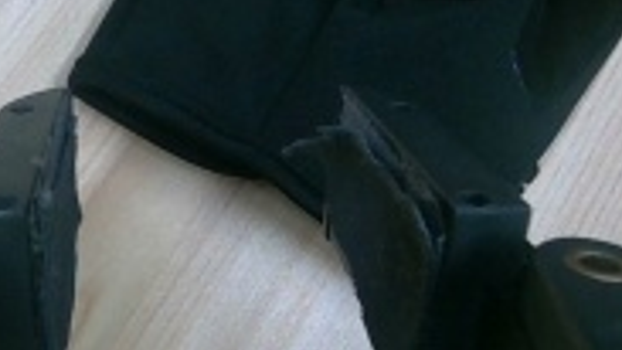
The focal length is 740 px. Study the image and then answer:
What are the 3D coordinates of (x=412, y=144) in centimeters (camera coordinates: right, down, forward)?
(1.2, -0.4, 9.5)

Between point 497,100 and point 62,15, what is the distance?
0.097 m

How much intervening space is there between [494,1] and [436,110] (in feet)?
0.090

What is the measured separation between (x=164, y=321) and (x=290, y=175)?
0.041m

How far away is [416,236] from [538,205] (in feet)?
0.359

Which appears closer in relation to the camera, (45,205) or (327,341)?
(45,205)

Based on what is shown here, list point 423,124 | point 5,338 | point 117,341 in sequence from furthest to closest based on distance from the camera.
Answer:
point 117,341 > point 423,124 > point 5,338

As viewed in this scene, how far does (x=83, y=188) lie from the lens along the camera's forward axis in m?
0.153

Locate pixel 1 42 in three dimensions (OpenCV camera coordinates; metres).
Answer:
(-0.067, -0.029, 0.152)

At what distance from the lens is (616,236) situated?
0.632ft

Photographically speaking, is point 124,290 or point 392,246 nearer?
point 392,246

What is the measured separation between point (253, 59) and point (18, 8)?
5.4cm

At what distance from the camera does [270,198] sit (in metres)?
0.167

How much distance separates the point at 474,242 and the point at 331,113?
0.079 metres

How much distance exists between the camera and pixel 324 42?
0.160 m

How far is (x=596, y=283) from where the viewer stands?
7.8 cm

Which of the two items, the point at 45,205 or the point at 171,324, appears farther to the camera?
the point at 171,324

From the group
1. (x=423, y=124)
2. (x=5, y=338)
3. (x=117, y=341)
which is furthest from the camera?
(x=117, y=341)

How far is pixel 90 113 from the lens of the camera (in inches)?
6.16

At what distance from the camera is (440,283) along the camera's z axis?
0.084 m

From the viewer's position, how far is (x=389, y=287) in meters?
0.094

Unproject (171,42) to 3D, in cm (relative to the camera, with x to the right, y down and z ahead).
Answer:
(-2.9, -2.8, 15.2)

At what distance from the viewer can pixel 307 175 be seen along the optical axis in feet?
0.498
